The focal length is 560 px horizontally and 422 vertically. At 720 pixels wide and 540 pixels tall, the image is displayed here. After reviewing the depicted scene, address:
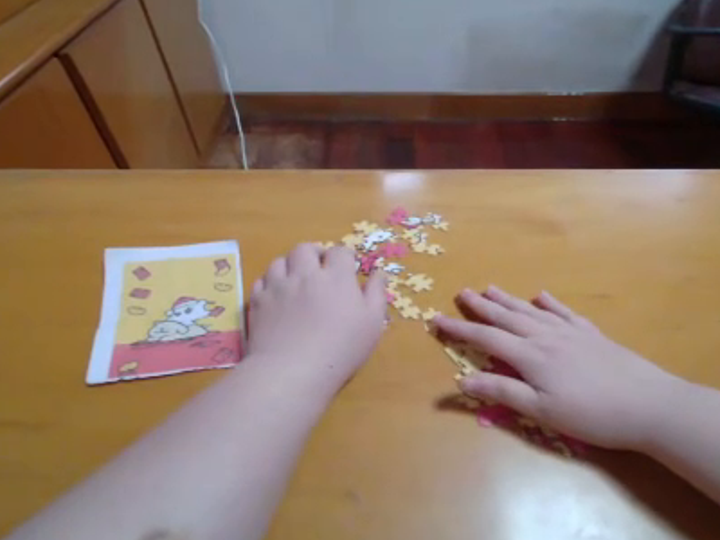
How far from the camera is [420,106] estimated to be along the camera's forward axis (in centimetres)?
182.5

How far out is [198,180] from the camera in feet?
1.840

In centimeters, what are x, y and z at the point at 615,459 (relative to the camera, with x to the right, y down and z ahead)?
(14.8, 14.4, 35.2)

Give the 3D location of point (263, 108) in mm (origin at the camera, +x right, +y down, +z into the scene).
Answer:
(-325, -723, 1812)

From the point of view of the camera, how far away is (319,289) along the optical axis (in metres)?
0.377

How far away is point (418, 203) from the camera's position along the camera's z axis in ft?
1.741

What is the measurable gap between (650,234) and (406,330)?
25.8cm

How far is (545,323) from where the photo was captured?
0.393m

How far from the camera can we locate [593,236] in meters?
0.500

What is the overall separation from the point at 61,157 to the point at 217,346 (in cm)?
69.4

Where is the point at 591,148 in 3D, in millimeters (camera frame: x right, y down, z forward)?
(795, -558, 1878)

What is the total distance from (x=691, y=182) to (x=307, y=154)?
139.4 centimetres

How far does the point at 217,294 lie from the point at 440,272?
0.600 feet

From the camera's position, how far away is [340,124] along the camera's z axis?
1835 millimetres

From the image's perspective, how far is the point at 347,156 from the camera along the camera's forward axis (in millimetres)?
1841

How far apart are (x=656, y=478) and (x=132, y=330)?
14.26 inches

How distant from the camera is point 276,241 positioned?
495 mm
